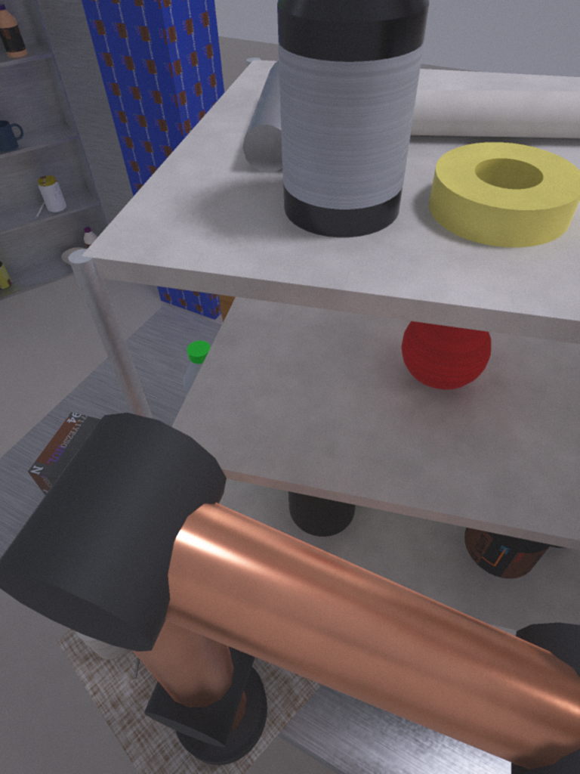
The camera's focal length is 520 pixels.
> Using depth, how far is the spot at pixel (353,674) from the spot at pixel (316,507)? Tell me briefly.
Straight line: 23.4 cm.
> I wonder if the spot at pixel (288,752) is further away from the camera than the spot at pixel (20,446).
Yes.
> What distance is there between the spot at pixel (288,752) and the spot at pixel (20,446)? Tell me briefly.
92.7 cm
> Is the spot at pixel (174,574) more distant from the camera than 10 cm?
Yes.
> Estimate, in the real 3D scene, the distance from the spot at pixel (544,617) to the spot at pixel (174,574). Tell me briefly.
Roughly 37.6 cm.
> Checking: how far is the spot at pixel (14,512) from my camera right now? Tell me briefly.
73.5 cm.
